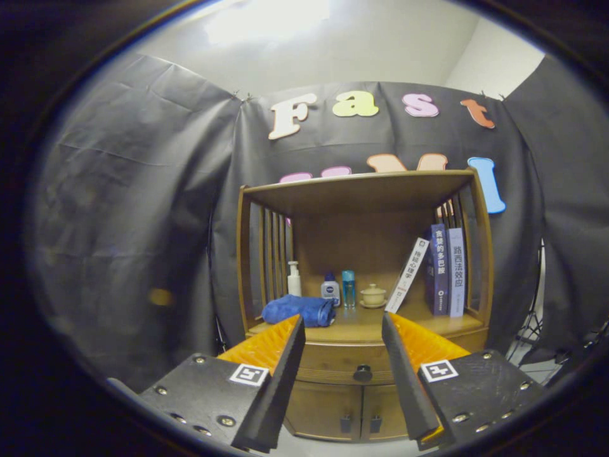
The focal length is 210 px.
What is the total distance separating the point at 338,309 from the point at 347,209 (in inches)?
14.71

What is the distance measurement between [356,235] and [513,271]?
77.7 centimetres

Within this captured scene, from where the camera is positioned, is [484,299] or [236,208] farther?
[236,208]

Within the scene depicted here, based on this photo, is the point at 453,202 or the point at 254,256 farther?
the point at 254,256

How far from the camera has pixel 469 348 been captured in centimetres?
25.3

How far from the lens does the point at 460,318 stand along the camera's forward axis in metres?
0.332

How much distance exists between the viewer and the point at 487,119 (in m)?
0.681

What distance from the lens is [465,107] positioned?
73.0 cm

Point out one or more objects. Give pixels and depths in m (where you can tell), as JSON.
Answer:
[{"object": "folded blue towel", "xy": [299, 311]}, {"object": "small lidded cup", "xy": [373, 295], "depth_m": 0.572}, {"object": "small dark-blue bottle", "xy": [331, 287], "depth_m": 0.647}, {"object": "dark round knob", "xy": [363, 374], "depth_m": 0.308}, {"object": "wooden cabinet", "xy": [365, 266], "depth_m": 0.695}, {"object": "white pump bottle", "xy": [294, 278], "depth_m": 0.659}]

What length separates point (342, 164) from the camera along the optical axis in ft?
2.793

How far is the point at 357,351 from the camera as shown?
0.332m

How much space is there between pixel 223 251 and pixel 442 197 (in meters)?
0.833

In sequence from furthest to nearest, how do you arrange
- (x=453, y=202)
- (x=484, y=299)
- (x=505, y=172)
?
(x=505, y=172), (x=453, y=202), (x=484, y=299)

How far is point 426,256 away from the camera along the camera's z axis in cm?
52.0

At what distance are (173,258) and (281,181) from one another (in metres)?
0.591

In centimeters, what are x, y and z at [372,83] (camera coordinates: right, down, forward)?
(34.1, -101.3, 90.6)

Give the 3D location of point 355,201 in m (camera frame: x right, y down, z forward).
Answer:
(0.146, -0.091, 0.585)

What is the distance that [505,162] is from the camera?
62.8 cm
